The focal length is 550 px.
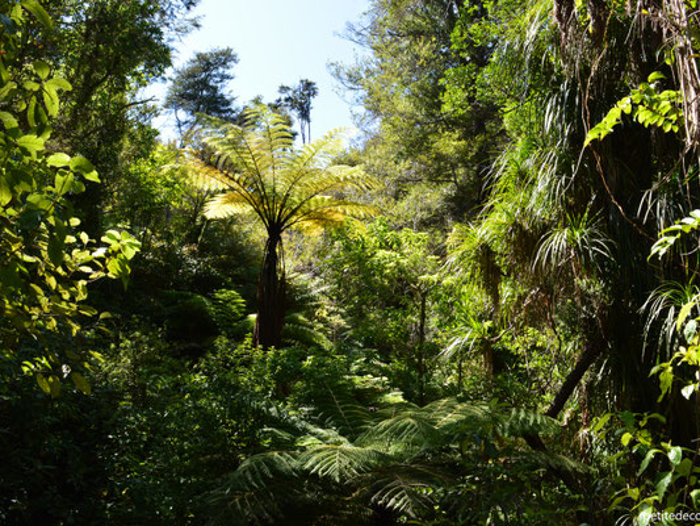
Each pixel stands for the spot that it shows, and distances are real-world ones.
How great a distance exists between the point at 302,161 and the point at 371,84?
619 centimetres

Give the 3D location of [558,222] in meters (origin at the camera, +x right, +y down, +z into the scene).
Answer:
(1.29, -0.25, 3.33)

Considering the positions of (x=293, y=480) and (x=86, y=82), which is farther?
(x=86, y=82)

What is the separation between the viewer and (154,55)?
342 inches

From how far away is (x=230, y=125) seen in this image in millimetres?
6448

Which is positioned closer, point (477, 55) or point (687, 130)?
point (687, 130)

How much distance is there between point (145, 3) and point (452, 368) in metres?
7.15

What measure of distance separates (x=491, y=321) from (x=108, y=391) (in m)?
2.59

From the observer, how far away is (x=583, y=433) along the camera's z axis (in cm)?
338

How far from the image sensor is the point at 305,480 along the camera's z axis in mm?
3008

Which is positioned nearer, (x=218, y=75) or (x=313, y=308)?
(x=313, y=308)

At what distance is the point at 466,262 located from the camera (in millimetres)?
3775

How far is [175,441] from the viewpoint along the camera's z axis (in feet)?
10.3

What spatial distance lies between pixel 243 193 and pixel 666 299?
17.1 feet

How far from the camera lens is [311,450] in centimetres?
286

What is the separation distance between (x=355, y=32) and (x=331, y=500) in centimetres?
1186

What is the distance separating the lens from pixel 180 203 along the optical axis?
12074 mm

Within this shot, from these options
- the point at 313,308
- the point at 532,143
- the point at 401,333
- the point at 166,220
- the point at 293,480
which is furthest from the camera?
the point at 166,220

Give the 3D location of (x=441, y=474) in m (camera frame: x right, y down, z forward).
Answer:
(0.46, 1.06, 2.74)

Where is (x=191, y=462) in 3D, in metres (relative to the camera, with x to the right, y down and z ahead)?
(-0.90, 1.13, 3.11)

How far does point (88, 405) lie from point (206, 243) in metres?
9.39

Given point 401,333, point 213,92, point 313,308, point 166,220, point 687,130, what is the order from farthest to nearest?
point 213,92, point 166,220, point 313,308, point 401,333, point 687,130

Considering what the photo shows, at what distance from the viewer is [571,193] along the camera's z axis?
130 inches
